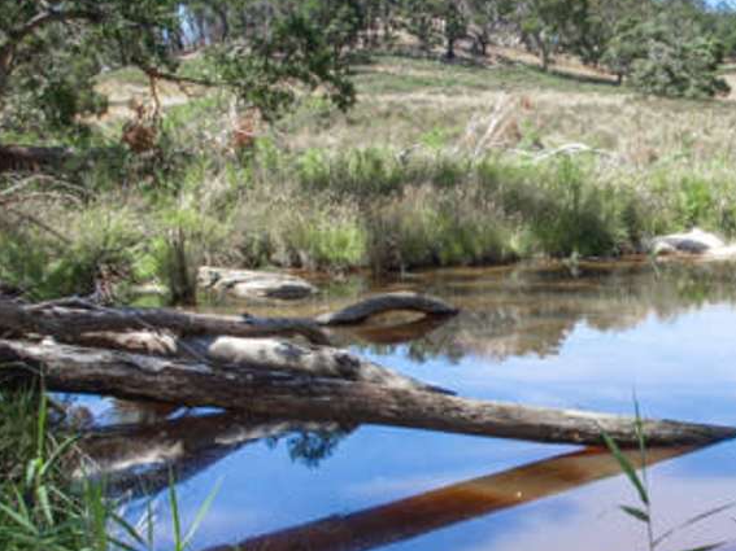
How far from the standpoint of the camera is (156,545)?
18.6 ft

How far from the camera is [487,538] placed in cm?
536

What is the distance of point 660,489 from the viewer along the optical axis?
19.2 ft

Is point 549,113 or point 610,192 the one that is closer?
point 610,192

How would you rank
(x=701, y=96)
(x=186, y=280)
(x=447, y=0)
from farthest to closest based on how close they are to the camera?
(x=447, y=0) > (x=701, y=96) > (x=186, y=280)

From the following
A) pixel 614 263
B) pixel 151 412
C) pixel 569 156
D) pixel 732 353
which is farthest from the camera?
pixel 569 156

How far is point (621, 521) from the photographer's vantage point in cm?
549

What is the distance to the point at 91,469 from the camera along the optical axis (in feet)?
20.0

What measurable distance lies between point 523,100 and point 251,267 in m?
20.9

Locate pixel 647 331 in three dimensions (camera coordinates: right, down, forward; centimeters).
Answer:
(287, 57, 1068)

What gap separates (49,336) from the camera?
7.32 m

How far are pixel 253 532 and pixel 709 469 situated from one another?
2.67m

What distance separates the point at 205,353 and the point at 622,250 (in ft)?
33.2

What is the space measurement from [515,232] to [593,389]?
7.51 meters

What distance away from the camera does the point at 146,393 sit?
638 cm

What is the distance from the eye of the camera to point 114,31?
1327 cm

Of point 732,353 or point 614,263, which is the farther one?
point 614,263

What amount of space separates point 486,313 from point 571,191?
5.66m

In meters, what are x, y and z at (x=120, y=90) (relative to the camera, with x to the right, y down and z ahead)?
(-8.65, -6.62, 41.72)

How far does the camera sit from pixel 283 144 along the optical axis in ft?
63.6

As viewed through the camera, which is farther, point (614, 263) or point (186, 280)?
point (614, 263)

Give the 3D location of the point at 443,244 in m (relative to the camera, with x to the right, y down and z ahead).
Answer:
(1.09, -0.44, 15.23)

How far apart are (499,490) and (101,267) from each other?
5.87 metres
